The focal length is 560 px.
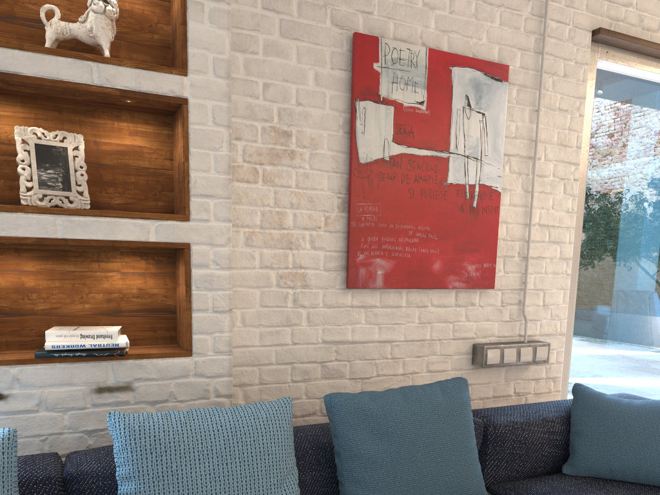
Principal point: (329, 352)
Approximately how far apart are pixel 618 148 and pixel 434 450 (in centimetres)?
212

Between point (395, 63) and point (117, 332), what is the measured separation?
4.80 ft

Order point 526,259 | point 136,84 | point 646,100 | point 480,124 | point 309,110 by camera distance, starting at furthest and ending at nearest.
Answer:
point 646,100 → point 526,259 → point 480,124 → point 309,110 → point 136,84

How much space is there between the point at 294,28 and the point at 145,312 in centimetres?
115

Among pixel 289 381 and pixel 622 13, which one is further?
pixel 622 13

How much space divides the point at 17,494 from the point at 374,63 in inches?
74.3

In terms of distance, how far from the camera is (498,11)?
2.38 m

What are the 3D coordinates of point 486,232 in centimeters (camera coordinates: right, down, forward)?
(69, -53, 248)

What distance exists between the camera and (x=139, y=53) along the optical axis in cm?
183

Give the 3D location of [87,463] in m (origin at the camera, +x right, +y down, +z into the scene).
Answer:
(-0.67, 0.31, 1.56)

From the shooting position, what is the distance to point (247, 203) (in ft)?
6.72

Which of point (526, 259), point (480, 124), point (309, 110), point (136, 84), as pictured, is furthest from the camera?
point (526, 259)

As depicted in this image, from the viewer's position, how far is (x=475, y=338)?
8.48 ft

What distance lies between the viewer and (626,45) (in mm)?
2701

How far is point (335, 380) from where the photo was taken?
2309mm

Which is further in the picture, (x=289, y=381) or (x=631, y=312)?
(x=631, y=312)

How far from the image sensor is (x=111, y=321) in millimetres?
1911

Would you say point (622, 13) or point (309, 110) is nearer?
point (309, 110)

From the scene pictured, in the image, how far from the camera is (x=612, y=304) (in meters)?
3.07

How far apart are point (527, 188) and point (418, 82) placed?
73 centimetres

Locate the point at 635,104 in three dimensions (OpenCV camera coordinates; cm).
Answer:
(159, -129, 292)

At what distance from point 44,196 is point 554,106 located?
86.2 inches

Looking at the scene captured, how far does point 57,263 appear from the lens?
1.81 m
